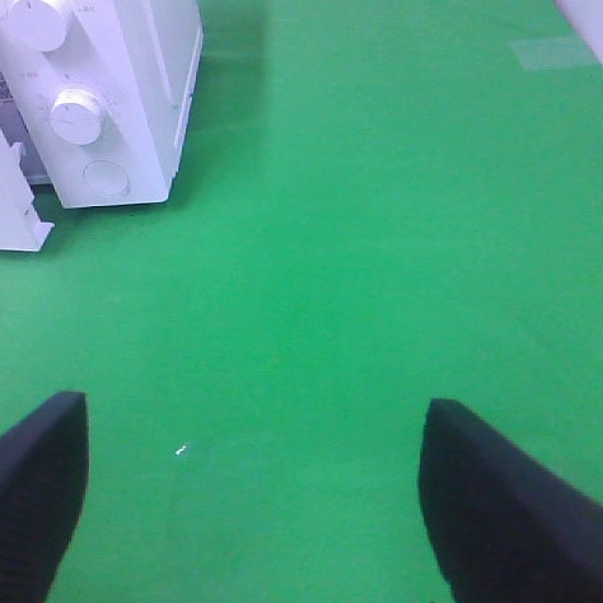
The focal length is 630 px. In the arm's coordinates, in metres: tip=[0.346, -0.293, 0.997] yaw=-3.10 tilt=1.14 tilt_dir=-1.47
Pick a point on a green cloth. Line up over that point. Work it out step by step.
Green cloth: pixel (360, 247)
Going straight down, the gripper lands: below the image
Offset right in the image ≈ 0.056 m
Offset up in the image ≈ 0.297 m
Image right, in the arm's axes = (cos(yaw), sin(yaw)) = (cos(-3.10), sin(-3.10)) = (-0.999, -0.042)
Image up, in the arm's axes = (-sin(yaw), cos(yaw)) = (0.042, -0.999)
Move = offset right * image right + offset up * image up = 0.056 * (-0.999, -0.042) + 0.297 * (0.042, -0.999) = (-0.043, -0.299) m
New position = tip + move = (0.346, -0.293) + (-0.043, -0.299) = (0.303, -0.592) m
Distance to move = sqrt((-0.043)^2 + (-0.299)^2) = 0.302 m
Already lined up (within 0.02 m)? 0.302 >= 0.02, so no
